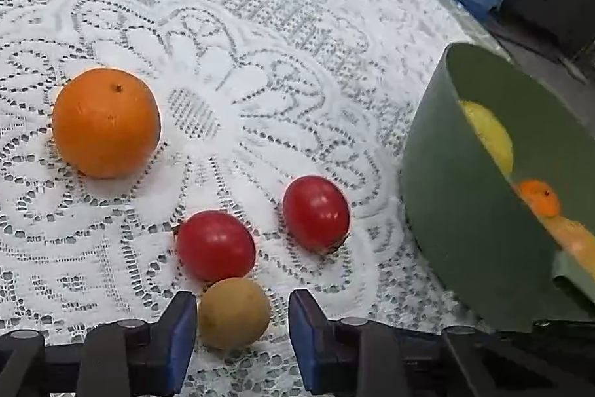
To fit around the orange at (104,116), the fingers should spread 1.8 inches.
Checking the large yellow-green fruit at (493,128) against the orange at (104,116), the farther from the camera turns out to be the large yellow-green fruit.
